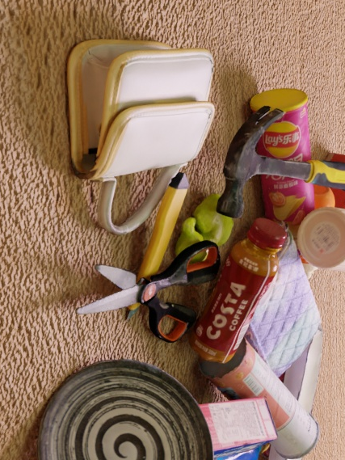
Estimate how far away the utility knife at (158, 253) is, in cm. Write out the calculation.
Opposite edges: (182, 172), (133, 315)
Real size parallel to the image plane ~ 15.4 cm
Size in pixels = sqrt((182 - 133)**2 + (315 - 172)**2) = 151 px
Focal length ~ 740 px
Depth = focal length * real size / size in pixels = 740 * 15.4 / 151 = 75.5 cm
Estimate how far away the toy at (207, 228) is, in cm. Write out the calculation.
Opposite edges: (218, 194), (176, 255)
Real size parallel to the image plane ~ 8.5 cm
Size in pixels = sqrt((218 - 176)**2 + (255 - 194)**2) = 74 px
Depth = focal length * real size / size in pixels = 740 * 8.5 / 74 = 85.0 cm
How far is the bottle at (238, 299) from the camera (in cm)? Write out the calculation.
Opposite edges: (273, 220), (203, 359)
Real size parallel to the image plane ~ 17.7 cm
Size in pixels = sqrt((273 - 203)**2 + (359 - 220)**2) = 156 px
Depth = focal length * real size / size in pixels = 740 * 17.7 / 156 = 84.0 cm
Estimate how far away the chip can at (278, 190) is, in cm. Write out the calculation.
Opposite edges: (283, 88), (293, 231)
Real size parallel to the image plane ~ 18.6 cm
Size in pixels = sqrt((293 - 283)**2 + (231 - 88)**2) = 143 px
Depth = focal length * real size / size in pixels = 740 * 18.6 / 143 = 96.3 cm
